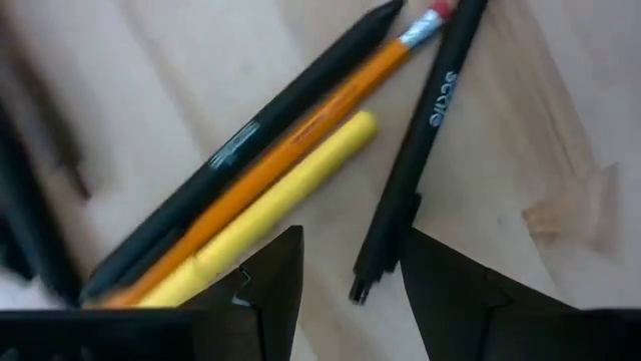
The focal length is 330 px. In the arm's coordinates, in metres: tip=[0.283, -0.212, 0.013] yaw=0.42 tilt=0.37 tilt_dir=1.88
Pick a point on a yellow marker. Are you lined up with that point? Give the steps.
Yellow marker: at (275, 205)
Going straight down, the gripper lands at: (350, 237)
Error right in the picture ≈ -0.026 m
Error up in the picture ≈ 0.012 m
Picture right, in the arm's axes = (cos(yaw), sin(yaw)) = (cos(0.42), sin(0.42)) = (0.913, 0.408)
Picture up, in the arm's axes = (-sin(yaw), cos(yaw)) = (-0.408, 0.913)
Move = error right * picture right + error up * picture up = -0.026 * (0.913, 0.408) + 0.012 * (-0.408, 0.913) = (-0.029, 0.000) m
New position = tip + move = (0.283, -0.212) + (-0.029, 0.000) = (0.254, -0.212) m
Distance to move = sqrt((-0.029)^2 + 0.000^2) = 0.029 m
Lined up (within 0.02 m)? 0.029 >= 0.02, so no
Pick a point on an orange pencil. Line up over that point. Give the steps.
Orange pencil: at (299, 140)
Going straight down, the gripper lands at: (350, 237)
Error right in the picture ≈ -0.019 m
Error up in the picture ≈ 0.035 m
Picture right, in the arm's axes = (cos(yaw), sin(yaw)) = (cos(0.42), sin(0.42)) = (0.913, 0.408)
Picture up, in the arm's axes = (-sin(yaw), cos(yaw)) = (-0.408, 0.913)
Move = error right * picture right + error up * picture up = -0.019 * (0.913, 0.408) + 0.035 * (-0.408, 0.913) = (-0.032, 0.024) m
New position = tip + move = (0.283, -0.212) + (-0.032, 0.024) = (0.251, -0.188) m
Distance to move = sqrt((-0.032)^2 + 0.024^2) = 0.040 m
Already lined up (within 0.02 m)? 0.040 >= 0.02, so no
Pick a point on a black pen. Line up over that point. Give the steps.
Black pen: at (402, 191)
Going straight down, the gripper lands at: (350, 237)
Error right in the picture ≈ 0.016 m
Error up in the picture ≈ 0.017 m
Picture right, in the arm's axes = (cos(yaw), sin(yaw)) = (cos(0.42), sin(0.42)) = (0.913, 0.408)
Picture up, in the arm's axes = (-sin(yaw), cos(yaw)) = (-0.408, 0.913)
Move = error right * picture right + error up * picture up = 0.016 * (0.913, 0.408) + 0.017 * (-0.408, 0.913) = (0.008, 0.022) m
New position = tip + move = (0.283, -0.212) + (0.008, 0.022) = (0.291, -0.190) m
Distance to move = sqrt(0.008^2 + 0.022^2) = 0.023 m
Already lined up (within 0.02 m)? 0.023 >= 0.02, so no
